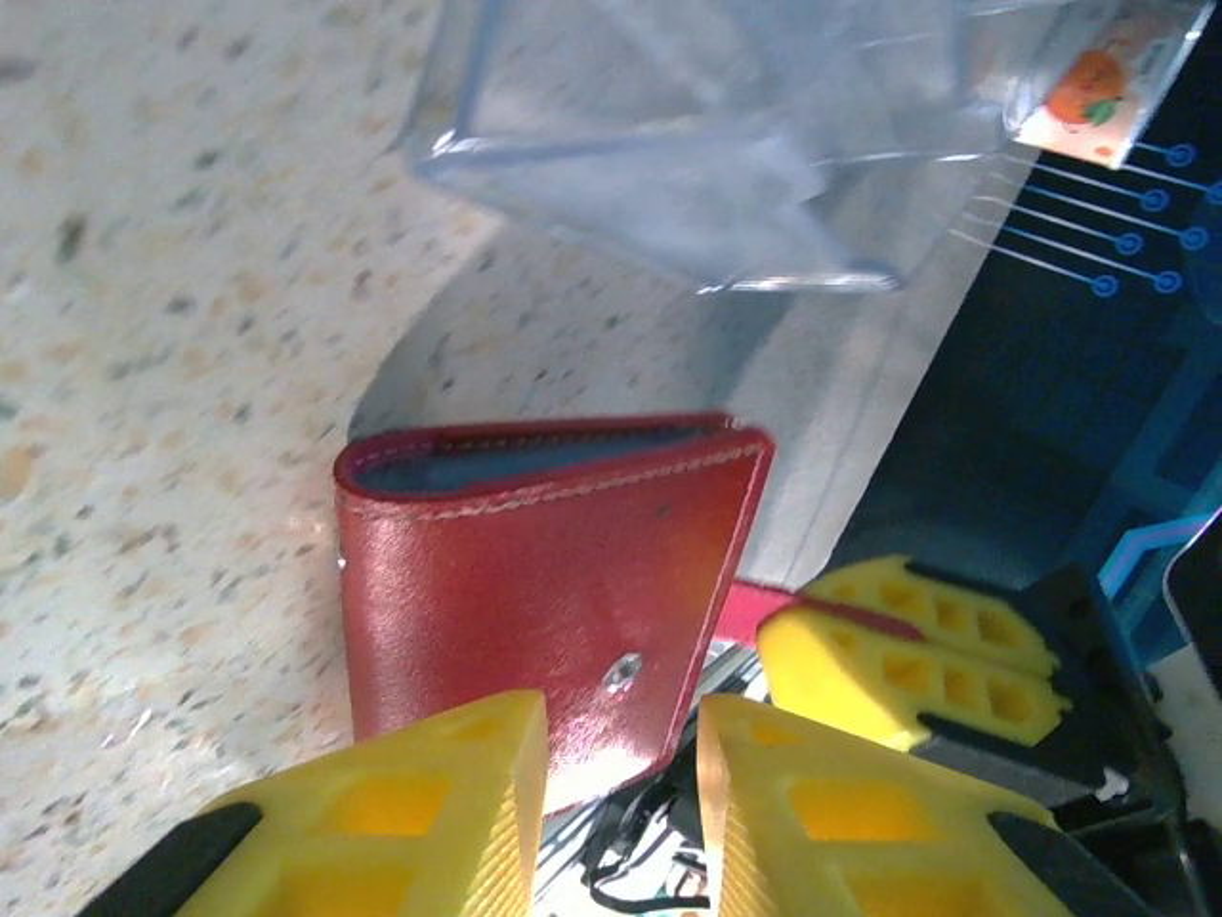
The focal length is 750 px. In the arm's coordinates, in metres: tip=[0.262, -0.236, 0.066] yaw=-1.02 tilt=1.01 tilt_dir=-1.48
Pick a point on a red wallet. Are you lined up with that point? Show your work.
Red wallet: at (548, 554)
Going straight down, the gripper lands at: (401, 574)
Gap right in the picture ≈ 0.019 m
Gap up in the picture ≈ -0.008 m (measured in the arm's xy plane; from this camera angle, the point appears above the landing spot)
Picture right, in the arm's axes = (cos(yaw), sin(yaw)) = (cos(-1.02), sin(-1.02)) = (0.523, -0.852)
Picture up, in the arm's axes = (-sin(yaw), cos(yaw)) = (0.852, 0.523)
Move = gap right · picture right + gap up · picture up = 0.019 · (0.523, -0.852) + (-0.008) · (0.852, 0.523) = (0.003, -0.020) m
Target = tip + move = (0.262, -0.236) + (0.003, -0.020) = (0.265, -0.256) m
Distance to move = √(0.003² + (-0.020)²) = 0.02022 m
Lined up (within 0.02 m)? 0.02022 ≥ 0.02, so no
